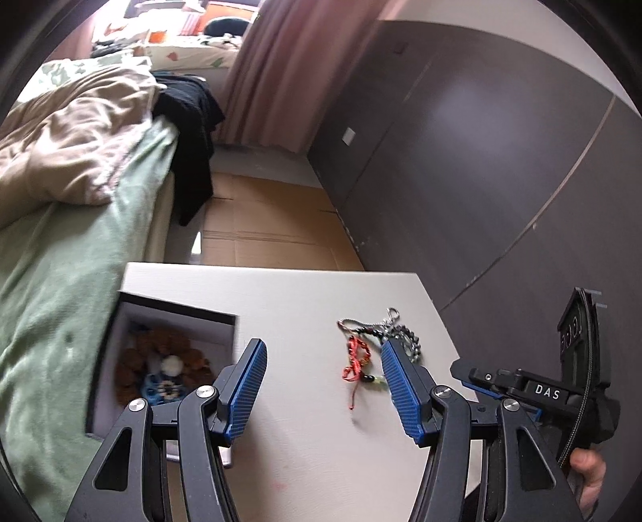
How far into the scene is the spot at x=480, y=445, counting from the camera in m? 0.243
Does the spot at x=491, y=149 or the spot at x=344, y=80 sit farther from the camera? spot at x=344, y=80
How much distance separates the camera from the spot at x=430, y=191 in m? 0.778
